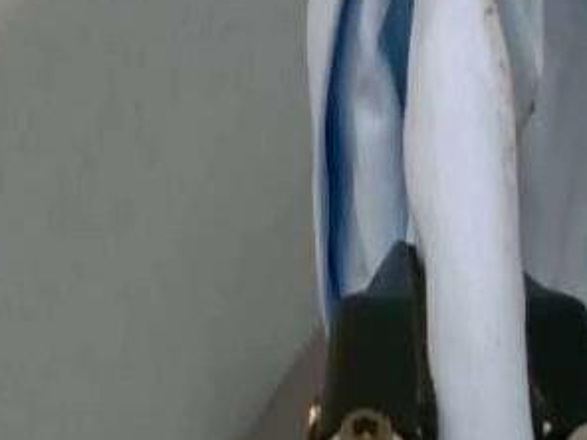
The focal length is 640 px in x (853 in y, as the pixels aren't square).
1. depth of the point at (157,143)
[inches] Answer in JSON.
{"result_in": 21.7}
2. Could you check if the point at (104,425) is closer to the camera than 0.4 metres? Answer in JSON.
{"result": false}
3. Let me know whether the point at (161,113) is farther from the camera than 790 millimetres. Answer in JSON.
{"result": false}
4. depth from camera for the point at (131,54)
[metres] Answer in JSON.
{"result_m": 0.529}
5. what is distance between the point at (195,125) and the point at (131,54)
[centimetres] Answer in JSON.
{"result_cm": 6.9}
